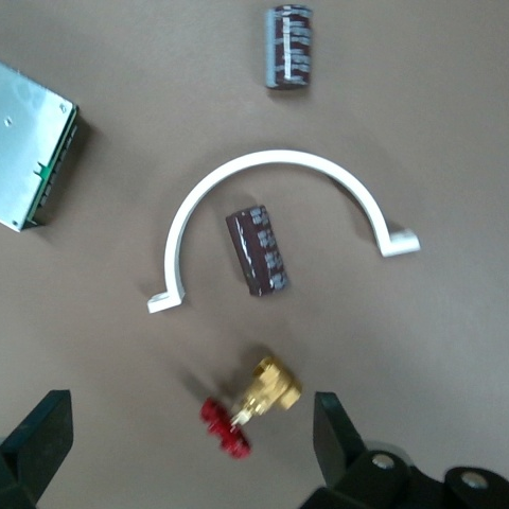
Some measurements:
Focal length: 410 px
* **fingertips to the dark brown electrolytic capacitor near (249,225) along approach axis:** 12.7 cm
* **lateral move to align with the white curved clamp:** right 13.3 cm
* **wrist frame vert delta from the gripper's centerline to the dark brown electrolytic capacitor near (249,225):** up 7.5 cm
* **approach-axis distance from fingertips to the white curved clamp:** 12.2 cm
